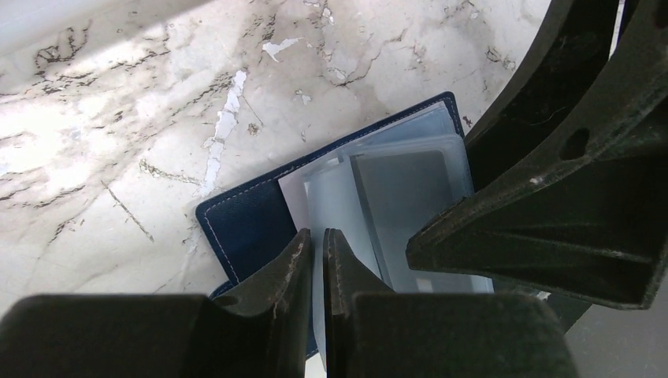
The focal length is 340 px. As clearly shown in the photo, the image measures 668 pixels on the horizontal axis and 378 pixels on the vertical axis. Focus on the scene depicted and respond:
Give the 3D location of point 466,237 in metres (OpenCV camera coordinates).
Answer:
(0.049, 0.017, 0.128)

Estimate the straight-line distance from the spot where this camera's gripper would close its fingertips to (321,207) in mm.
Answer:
26

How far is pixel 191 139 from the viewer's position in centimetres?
15.0

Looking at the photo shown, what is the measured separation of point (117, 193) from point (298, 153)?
8.1cm

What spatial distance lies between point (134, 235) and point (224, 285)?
46 mm

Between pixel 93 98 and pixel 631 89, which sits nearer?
pixel 631 89

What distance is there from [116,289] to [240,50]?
118 millimetres

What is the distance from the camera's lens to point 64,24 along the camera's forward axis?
0.413ft

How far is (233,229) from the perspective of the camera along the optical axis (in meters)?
0.162

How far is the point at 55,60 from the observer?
126mm

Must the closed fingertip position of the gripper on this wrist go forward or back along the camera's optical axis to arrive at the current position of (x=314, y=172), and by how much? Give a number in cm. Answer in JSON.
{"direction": "forward", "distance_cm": 2.4}

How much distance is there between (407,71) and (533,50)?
77mm

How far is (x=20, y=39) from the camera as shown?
0.121m

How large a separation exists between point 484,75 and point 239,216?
0.584ft

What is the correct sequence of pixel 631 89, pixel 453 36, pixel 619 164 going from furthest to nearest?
pixel 453 36, pixel 619 164, pixel 631 89

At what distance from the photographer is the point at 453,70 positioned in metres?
0.209

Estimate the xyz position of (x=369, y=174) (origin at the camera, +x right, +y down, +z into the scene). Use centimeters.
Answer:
(1.6, -0.9, 17.1)

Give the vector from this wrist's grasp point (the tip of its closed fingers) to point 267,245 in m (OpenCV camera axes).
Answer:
(-0.027, 0.007, 0.021)

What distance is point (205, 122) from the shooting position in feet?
0.499

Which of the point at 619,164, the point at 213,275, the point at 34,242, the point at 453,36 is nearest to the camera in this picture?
the point at 619,164

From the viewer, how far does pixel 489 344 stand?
31mm

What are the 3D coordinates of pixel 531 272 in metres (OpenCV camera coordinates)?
(0.073, 0.030, 0.128)

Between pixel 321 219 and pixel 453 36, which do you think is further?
pixel 453 36

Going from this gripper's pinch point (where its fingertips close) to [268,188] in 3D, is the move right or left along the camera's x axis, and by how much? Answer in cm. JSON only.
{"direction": "left", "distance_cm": 2.6}

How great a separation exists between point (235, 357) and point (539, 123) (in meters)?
0.136

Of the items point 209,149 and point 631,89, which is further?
point 209,149

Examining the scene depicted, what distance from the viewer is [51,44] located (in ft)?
0.410
